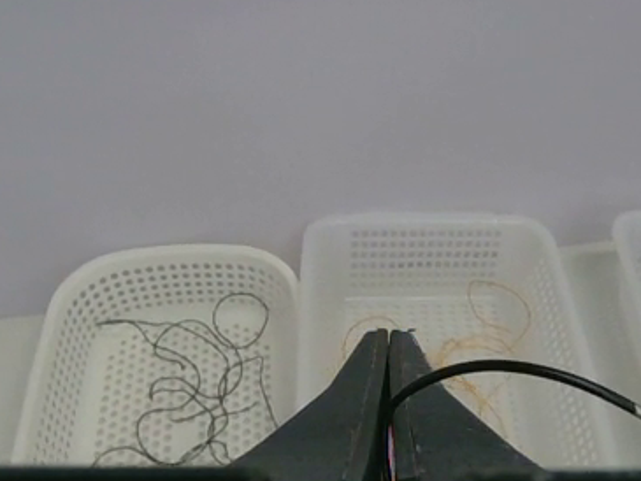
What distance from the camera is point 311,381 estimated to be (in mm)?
606

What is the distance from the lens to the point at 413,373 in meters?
0.112

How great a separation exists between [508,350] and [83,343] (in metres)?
0.441

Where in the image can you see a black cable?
(568,380)

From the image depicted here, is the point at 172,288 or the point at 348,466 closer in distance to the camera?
the point at 348,466

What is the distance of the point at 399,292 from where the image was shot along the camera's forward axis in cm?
77.7

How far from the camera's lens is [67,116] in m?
0.599

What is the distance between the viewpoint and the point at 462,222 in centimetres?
73.2

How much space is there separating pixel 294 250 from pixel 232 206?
3.79 inches

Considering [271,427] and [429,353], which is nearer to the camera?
[271,427]

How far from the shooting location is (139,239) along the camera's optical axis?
721mm

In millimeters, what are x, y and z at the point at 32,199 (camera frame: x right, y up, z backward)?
(-262, 37, -661)

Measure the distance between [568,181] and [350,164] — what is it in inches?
10.11

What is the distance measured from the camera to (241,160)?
0.661 metres

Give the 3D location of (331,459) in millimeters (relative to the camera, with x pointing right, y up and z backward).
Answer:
(1, -25, -79)

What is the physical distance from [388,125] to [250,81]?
0.139 meters

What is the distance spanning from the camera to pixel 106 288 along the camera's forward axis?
0.727m
